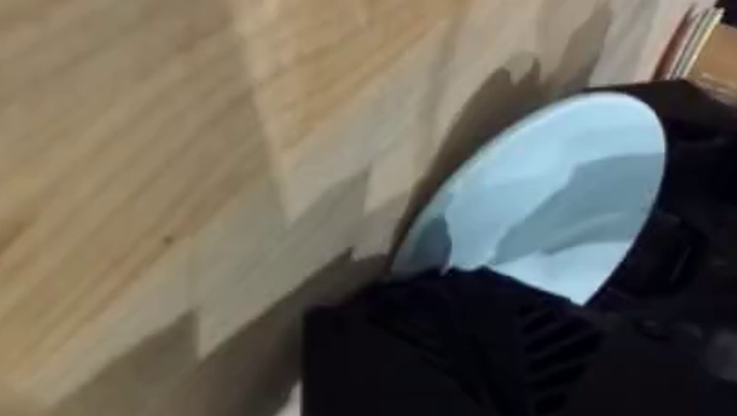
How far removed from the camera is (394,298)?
17.4cm

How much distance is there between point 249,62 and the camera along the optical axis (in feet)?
0.310

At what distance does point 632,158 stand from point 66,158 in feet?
0.589

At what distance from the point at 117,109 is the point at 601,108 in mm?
152

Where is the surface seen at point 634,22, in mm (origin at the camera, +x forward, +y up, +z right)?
(381, 99, 142)

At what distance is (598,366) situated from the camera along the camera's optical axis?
154 millimetres

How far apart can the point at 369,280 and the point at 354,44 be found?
0.072 metres

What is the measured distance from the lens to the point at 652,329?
167mm

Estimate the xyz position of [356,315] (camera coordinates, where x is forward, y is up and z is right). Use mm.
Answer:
(168, -27, -3)

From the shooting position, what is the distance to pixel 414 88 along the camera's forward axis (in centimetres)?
15.3

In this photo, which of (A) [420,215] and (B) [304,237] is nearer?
(B) [304,237]

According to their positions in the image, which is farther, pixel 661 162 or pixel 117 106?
pixel 661 162

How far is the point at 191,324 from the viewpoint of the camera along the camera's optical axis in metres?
0.112

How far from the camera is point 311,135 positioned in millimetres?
120

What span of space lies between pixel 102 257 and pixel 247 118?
0.031 meters

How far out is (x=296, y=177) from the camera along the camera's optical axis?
0.122m

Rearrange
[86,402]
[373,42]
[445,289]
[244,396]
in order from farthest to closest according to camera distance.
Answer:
[445,289], [244,396], [373,42], [86,402]

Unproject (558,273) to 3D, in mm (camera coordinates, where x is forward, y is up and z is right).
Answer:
(222, -21, 61)

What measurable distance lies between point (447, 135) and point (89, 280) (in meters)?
0.104

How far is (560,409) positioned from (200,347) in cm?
7.6

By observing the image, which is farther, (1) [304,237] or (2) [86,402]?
(1) [304,237]

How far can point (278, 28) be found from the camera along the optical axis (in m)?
0.097

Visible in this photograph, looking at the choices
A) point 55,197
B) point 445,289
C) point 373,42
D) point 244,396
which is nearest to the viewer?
point 55,197
